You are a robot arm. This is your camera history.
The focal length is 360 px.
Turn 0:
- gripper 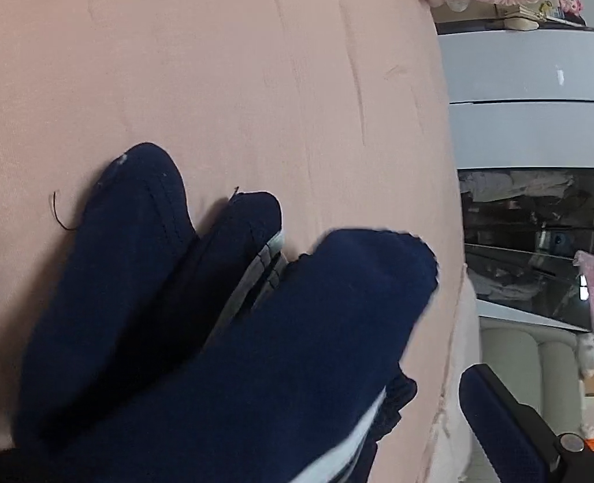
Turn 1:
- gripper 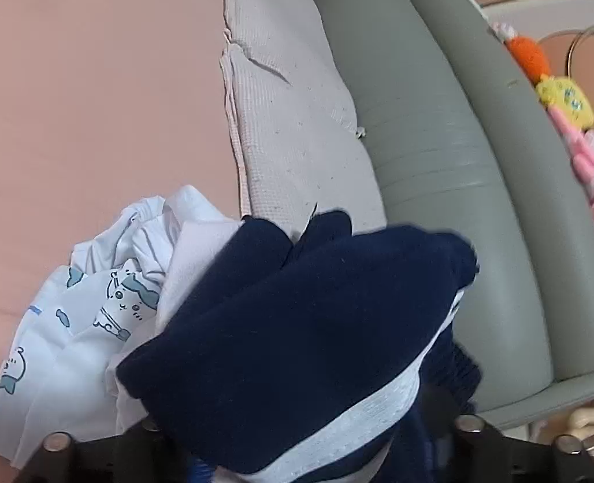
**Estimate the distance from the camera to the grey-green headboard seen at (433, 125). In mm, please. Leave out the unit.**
770

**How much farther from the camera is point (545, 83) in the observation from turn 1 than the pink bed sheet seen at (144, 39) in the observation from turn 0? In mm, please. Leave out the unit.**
614

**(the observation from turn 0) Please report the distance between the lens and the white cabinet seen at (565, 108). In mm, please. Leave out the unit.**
1330

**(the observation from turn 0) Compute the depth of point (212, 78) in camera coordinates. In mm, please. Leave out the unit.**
130

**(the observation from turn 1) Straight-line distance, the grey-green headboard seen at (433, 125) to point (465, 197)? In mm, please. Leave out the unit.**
195

